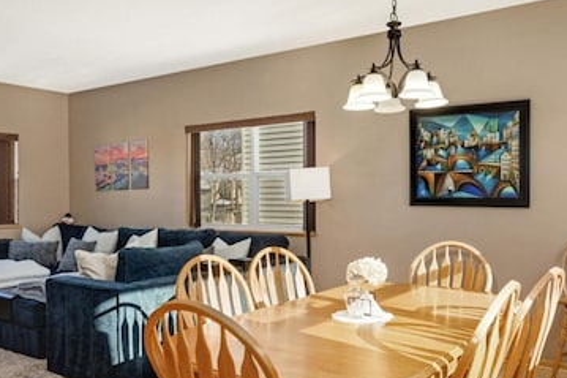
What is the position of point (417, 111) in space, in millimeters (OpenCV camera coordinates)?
(1062, -608, 4443)

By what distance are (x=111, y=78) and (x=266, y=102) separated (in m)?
2.12

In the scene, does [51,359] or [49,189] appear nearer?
[51,359]

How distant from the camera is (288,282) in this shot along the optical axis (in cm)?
305

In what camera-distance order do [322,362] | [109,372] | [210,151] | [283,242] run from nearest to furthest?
1. [322,362]
2. [109,372]
3. [283,242]
4. [210,151]

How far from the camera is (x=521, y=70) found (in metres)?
3.99

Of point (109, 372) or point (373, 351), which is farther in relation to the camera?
point (109, 372)

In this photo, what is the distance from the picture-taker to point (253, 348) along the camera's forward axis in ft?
4.76

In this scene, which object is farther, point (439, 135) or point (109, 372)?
point (439, 135)

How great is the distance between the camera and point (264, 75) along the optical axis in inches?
214

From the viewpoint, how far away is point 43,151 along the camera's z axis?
705 centimetres

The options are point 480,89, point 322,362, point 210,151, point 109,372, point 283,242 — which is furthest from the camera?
point 210,151

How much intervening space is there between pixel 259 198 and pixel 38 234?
3.08m

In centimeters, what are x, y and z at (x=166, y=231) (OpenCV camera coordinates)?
(-120, 44, 583)

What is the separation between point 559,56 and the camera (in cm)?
384

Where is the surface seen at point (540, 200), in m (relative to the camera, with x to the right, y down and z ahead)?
(1.80, 0.08, 3.90)

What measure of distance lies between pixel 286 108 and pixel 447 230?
190 cm

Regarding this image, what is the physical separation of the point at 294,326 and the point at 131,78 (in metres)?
4.94

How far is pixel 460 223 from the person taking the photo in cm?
424

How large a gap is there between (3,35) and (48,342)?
263 centimetres

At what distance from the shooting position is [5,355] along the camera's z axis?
4.24m

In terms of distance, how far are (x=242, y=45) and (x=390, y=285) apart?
9.25 feet

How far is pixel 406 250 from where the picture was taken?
4510mm
